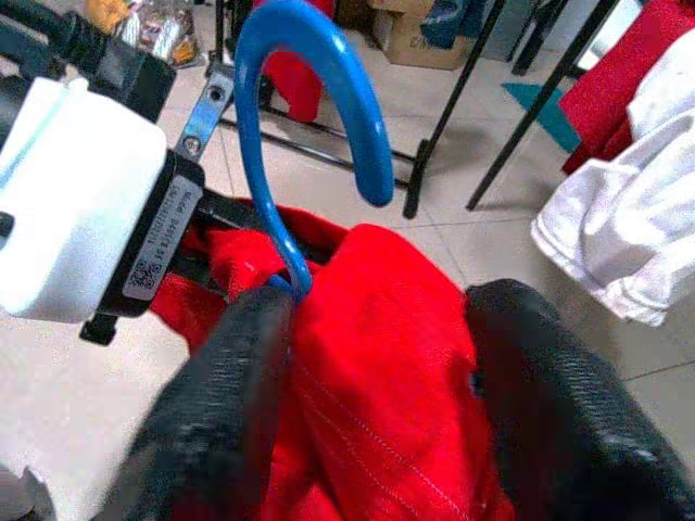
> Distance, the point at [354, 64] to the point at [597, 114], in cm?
Around 58.0 cm.
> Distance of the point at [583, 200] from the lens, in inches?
Close to 15.6 in.
